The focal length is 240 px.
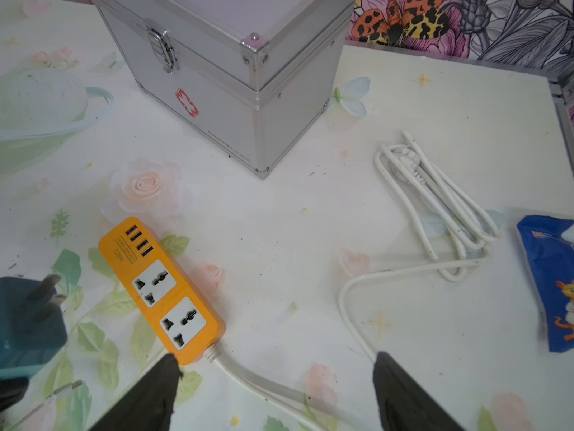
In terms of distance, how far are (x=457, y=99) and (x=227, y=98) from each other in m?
0.365

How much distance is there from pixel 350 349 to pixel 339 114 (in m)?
0.299

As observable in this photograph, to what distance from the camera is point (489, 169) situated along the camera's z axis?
348 mm

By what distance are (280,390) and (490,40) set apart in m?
0.604

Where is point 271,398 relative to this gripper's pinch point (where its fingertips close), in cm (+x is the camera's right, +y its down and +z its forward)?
(-1.2, 11.3, 13.6)

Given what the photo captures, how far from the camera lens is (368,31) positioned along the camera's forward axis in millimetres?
464

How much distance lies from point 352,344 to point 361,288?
0.057 m

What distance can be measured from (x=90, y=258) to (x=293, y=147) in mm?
286

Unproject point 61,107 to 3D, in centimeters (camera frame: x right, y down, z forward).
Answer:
(-33.8, -14.9, 34.9)

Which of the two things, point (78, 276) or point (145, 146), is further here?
point (145, 146)

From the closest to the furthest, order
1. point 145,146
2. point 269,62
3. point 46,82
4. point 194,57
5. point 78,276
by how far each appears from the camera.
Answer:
point 269,62, point 194,57, point 78,276, point 145,146, point 46,82

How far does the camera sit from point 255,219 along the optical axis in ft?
0.987

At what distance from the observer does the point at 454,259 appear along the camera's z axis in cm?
29.2

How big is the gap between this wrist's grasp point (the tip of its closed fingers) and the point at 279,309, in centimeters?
17.5

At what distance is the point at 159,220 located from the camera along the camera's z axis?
0.955 ft

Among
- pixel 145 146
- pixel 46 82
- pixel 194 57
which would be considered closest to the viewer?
pixel 194 57

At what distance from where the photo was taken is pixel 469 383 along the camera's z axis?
24.7cm

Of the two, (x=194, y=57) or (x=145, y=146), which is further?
(x=145, y=146)

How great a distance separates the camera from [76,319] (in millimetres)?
243

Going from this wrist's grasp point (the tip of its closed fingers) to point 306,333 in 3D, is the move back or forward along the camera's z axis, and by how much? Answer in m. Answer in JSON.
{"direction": "forward", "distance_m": 0.162}

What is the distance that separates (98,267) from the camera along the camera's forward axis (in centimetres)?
26.5

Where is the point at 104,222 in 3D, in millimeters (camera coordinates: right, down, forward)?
(-226, 8, 286)

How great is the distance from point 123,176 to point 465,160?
46.9cm

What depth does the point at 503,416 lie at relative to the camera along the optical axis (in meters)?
0.238

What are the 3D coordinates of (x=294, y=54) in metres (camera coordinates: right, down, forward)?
(0.007, -0.141, 0.233)

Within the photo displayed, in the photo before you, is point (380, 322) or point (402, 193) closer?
point (380, 322)

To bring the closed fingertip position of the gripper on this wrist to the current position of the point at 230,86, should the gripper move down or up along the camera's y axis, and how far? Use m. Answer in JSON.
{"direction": "up", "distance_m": 0.168}
